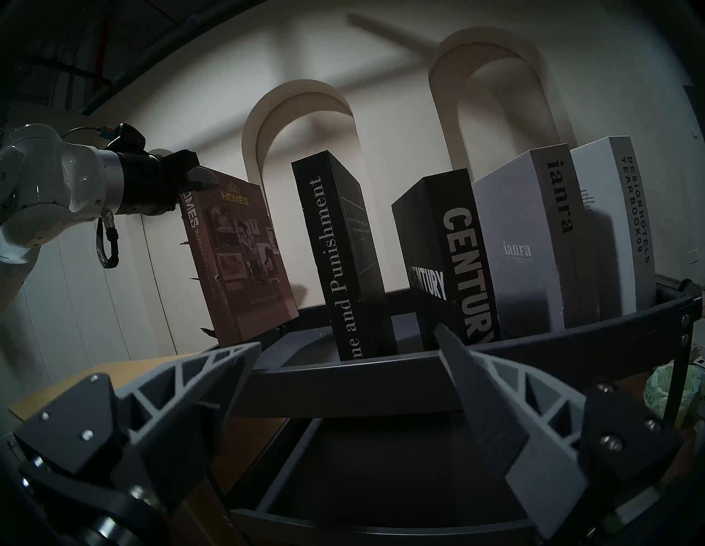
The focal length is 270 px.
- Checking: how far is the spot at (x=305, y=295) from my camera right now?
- Estimated at 6.6 ft.
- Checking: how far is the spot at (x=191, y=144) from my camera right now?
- Estimated at 6.0 ft.
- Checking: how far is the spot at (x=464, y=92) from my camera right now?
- Estimated at 5.3 ft.
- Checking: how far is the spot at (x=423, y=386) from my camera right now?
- Estimated at 0.8 ft.
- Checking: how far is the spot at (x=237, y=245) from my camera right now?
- Estimated at 1.3 ft.
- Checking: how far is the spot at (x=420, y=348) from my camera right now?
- Estimated at 1.3 ft.
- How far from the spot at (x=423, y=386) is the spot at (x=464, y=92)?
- Roughly 6.6 ft in a straight line.
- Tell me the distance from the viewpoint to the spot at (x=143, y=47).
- 7.0 ft, roughly.
